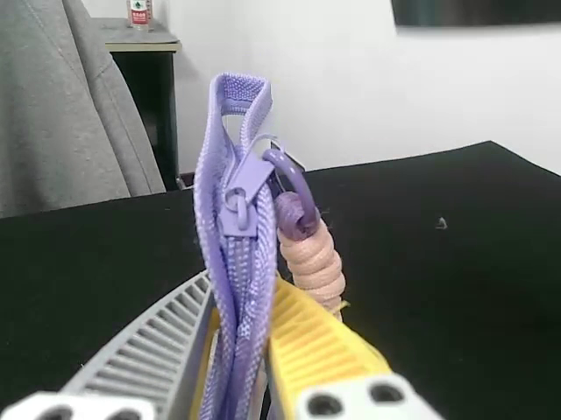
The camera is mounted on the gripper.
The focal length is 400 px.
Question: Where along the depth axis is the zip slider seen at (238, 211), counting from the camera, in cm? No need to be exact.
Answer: 11

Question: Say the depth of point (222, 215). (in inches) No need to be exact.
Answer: 4

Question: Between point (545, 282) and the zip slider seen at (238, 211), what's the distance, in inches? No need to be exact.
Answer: 16

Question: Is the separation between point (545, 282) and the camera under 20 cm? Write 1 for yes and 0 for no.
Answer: 0

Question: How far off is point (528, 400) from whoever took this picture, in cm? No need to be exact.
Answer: 28

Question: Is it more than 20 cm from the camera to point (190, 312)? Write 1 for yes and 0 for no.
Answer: 0

